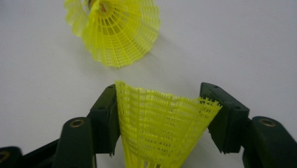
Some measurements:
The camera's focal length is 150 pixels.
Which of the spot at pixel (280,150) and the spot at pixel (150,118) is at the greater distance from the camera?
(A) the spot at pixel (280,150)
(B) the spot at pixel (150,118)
B
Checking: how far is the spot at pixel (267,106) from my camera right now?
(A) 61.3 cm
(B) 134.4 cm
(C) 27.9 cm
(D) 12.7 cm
D
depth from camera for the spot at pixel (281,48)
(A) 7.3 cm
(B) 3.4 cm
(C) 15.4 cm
C
